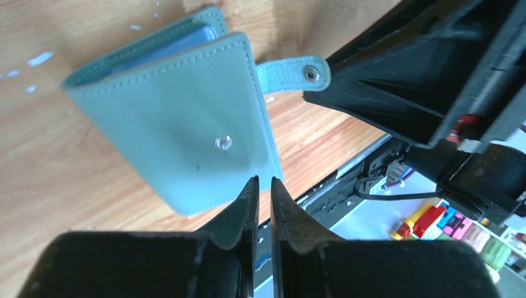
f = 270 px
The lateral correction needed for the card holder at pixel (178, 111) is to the left.
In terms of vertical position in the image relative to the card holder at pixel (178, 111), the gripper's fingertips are further down.
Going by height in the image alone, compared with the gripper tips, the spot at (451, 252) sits lower.
